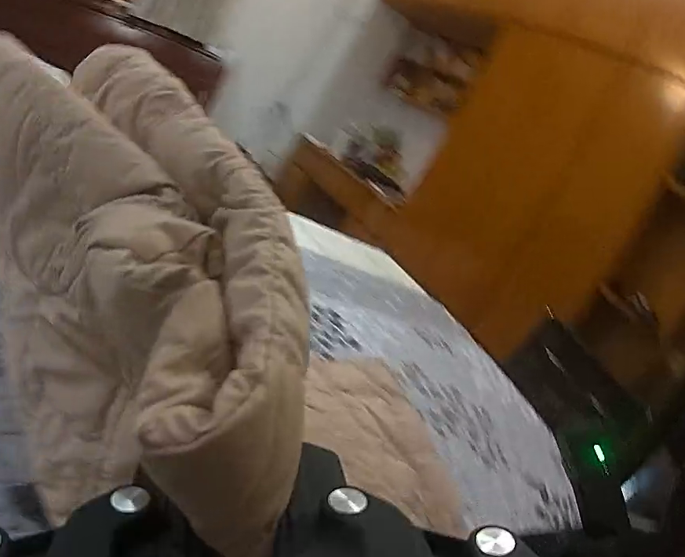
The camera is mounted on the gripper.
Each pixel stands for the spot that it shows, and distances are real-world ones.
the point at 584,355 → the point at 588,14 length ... 1.64 metres
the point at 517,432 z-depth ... 0.76 metres
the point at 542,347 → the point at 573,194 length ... 0.85 metres
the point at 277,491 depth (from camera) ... 0.08 metres
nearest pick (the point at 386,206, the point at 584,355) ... the point at 584,355
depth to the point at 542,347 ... 1.34 metres
